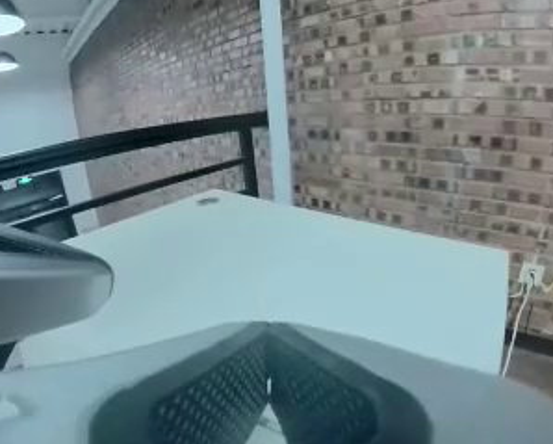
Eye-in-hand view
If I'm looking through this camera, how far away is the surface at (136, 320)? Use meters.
0.35 meters.
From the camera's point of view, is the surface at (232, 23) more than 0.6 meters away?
Yes.
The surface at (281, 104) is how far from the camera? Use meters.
1.19 meters.
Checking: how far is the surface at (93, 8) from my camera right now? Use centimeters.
227 centimeters.
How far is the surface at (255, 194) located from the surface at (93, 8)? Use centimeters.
309 centimeters.
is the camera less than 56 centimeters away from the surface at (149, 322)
Yes.
